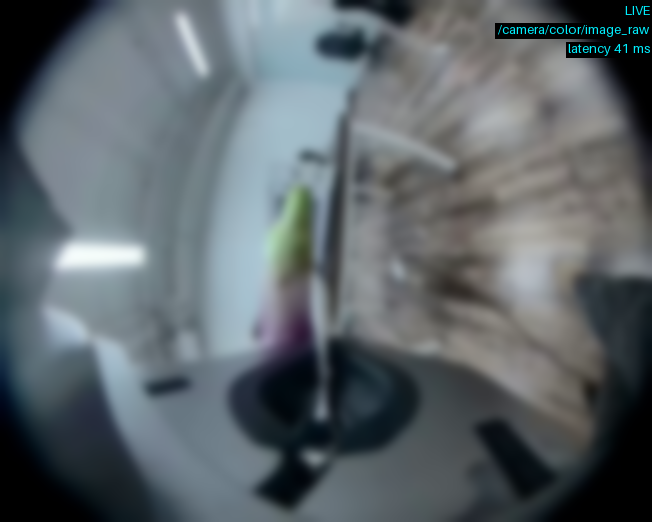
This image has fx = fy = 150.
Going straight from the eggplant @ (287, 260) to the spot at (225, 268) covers 2.97 meters.
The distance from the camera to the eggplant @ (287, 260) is 0.10 meters.
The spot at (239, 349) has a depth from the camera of 2.51 meters.
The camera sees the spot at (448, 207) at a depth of 0.79 meters.
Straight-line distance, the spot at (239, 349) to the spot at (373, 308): 2.74 meters.
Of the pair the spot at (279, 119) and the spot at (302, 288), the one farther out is the spot at (279, 119).
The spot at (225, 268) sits 2.45 meters from the camera.
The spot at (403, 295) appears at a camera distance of 1.21 meters.
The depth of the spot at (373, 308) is 1.45 meters.
